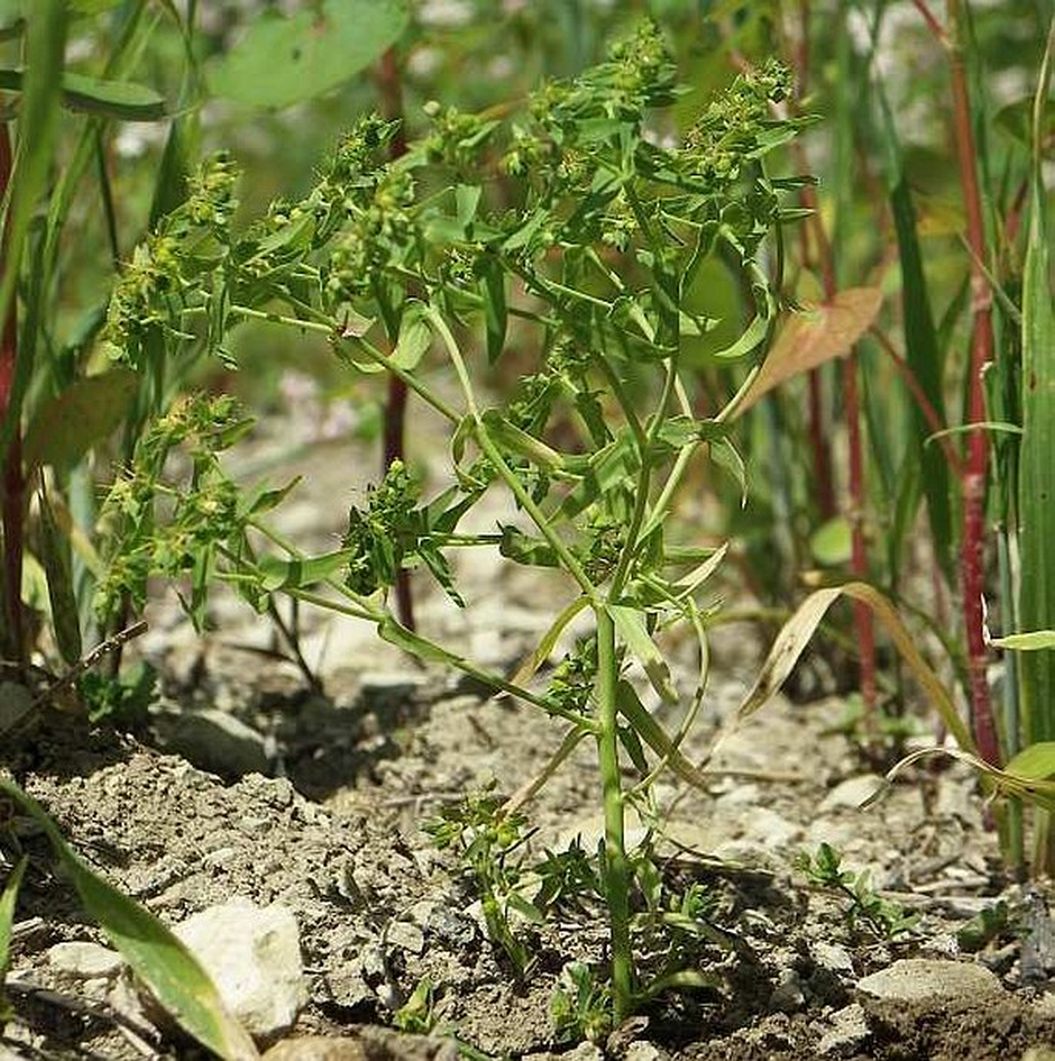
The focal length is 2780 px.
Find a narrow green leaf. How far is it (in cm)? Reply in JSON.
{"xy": [918, 344], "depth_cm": 53.9}
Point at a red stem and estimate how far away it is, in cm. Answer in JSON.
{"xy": [850, 407], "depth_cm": 56.5}
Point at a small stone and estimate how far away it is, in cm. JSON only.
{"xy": [927, 989], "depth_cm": 45.7}
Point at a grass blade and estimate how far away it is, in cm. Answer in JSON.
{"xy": [1037, 447], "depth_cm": 48.7}
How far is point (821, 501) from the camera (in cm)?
60.9
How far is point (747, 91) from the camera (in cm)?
42.6
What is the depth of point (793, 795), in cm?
55.9
